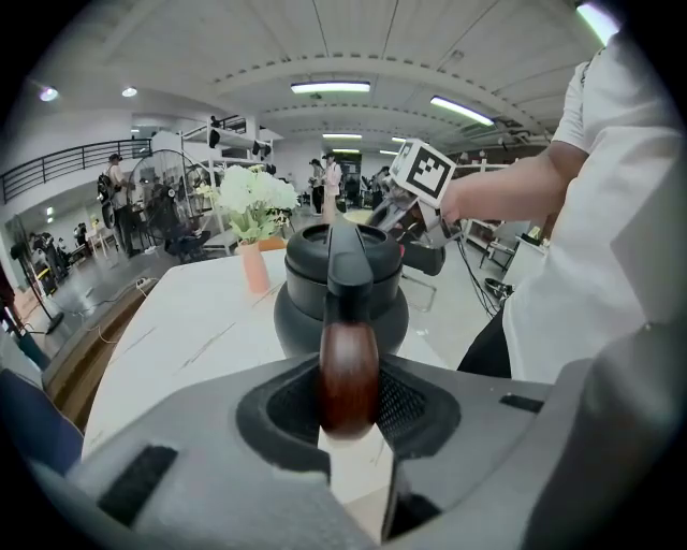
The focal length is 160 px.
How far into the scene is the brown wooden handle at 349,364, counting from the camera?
7.4cm
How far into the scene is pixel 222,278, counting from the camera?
43.7cm
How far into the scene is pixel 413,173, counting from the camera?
17.6cm
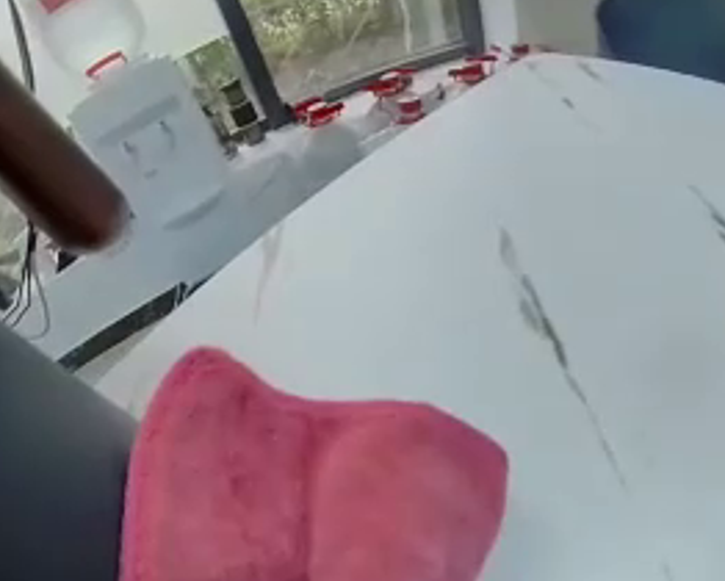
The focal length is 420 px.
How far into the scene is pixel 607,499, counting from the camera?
11.4cm
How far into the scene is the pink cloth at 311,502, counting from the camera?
10.0cm
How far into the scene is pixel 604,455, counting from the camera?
12.5cm
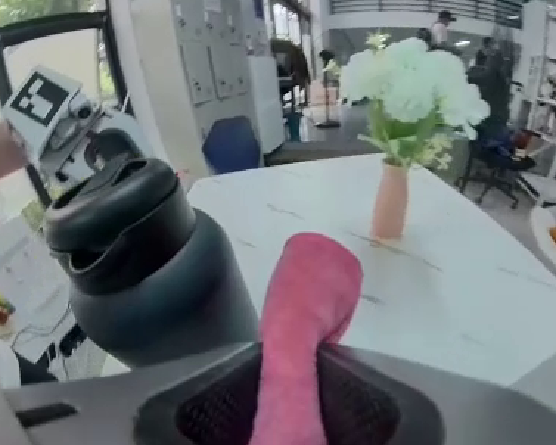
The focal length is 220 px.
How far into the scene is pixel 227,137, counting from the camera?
151.9cm
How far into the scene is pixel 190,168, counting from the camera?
176.0cm
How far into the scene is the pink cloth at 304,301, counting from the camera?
10.5cm
